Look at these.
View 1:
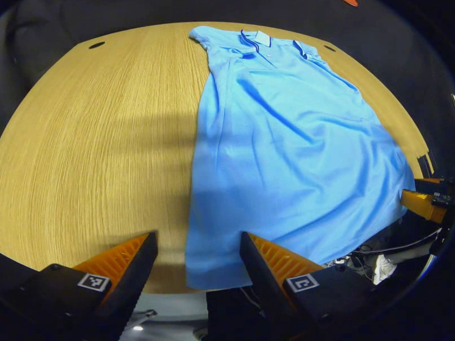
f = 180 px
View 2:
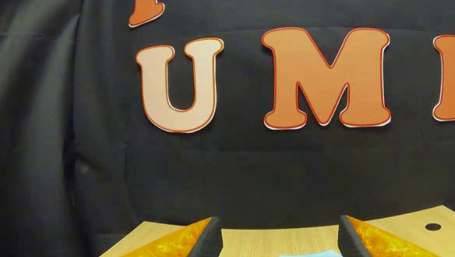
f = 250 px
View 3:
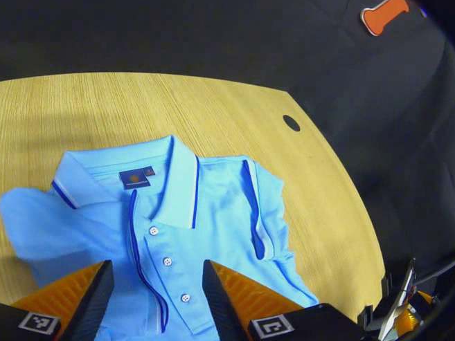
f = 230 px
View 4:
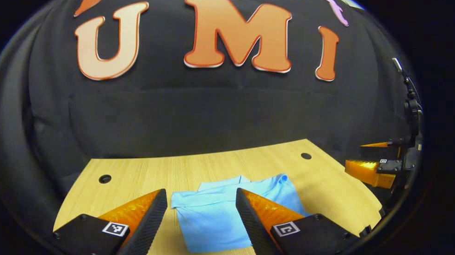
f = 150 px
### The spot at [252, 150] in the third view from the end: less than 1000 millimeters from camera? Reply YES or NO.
YES

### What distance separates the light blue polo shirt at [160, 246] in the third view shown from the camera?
Around 201 millimeters

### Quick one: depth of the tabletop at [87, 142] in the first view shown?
Around 175 millimeters

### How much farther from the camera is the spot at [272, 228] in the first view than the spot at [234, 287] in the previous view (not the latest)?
49 millimeters

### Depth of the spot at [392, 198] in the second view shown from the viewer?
Around 683 millimeters

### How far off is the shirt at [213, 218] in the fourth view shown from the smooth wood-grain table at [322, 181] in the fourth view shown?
Around 419 millimeters

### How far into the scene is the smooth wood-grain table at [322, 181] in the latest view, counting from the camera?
Around 443 millimeters

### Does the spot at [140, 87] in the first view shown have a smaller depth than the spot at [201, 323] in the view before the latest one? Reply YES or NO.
NO

